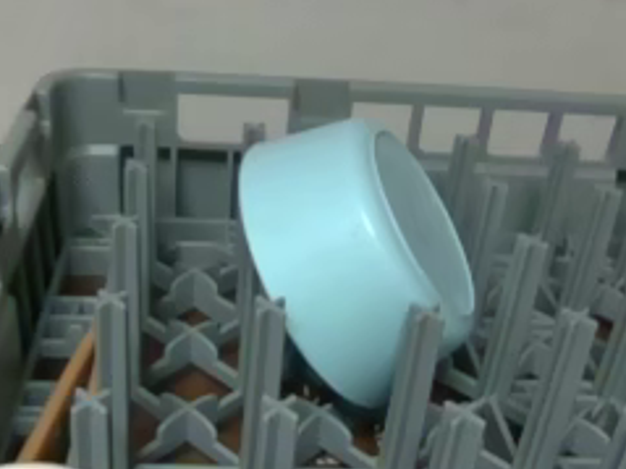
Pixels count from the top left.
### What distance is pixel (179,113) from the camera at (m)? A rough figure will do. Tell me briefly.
From the viewpoint of this photo, pixel (179,113) is 0.48 metres away.

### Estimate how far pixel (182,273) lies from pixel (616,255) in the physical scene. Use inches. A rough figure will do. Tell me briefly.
distance from pixel (616,255) to pixel (182,273) is roughly 10 inches

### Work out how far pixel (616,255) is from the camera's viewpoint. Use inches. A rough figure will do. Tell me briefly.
Pixel (616,255) appears at a camera distance of 20 inches.

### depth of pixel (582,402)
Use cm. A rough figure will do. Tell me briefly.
The estimated depth of pixel (582,402) from the camera is 37 centimetres.

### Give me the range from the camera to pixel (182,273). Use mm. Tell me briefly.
Pixel (182,273) is at a depth of 424 millimetres.

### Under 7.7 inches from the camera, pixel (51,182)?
No

